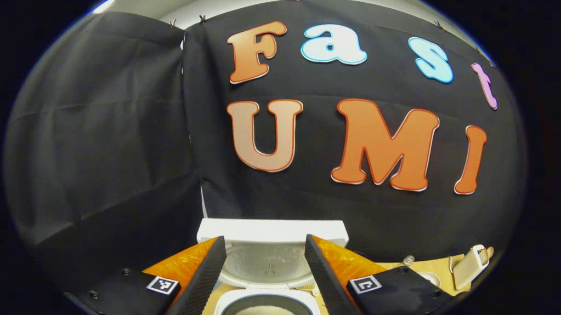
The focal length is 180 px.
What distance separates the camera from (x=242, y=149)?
732 millimetres

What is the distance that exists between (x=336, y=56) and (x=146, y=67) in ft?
2.616

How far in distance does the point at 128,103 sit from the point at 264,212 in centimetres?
78.5

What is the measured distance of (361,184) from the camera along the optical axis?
54.6cm

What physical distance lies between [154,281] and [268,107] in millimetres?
659

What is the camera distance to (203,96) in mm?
756

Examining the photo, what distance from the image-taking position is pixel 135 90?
0.476m

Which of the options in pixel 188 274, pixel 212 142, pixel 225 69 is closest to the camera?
pixel 188 274

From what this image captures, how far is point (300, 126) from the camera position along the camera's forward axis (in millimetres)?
604

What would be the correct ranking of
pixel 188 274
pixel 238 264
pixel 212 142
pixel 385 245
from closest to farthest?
pixel 188 274 → pixel 238 264 → pixel 385 245 → pixel 212 142

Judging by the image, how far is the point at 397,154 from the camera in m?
0.475

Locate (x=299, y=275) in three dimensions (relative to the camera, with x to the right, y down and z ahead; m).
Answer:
(0.049, 0.285, 0.296)

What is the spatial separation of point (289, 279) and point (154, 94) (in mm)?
899

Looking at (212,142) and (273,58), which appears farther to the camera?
(212,142)

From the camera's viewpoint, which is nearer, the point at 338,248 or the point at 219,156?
the point at 338,248

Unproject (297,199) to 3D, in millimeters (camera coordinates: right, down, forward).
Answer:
(68, 182, 660)

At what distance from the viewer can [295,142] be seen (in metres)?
0.623

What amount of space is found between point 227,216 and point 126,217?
1.890 ft

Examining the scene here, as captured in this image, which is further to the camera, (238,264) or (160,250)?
(160,250)

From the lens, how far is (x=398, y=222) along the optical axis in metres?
0.496

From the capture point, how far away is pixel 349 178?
557 mm

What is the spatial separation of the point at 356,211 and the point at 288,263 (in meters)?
0.395

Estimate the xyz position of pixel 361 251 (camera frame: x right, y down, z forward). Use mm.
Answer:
(346, 427, 572)
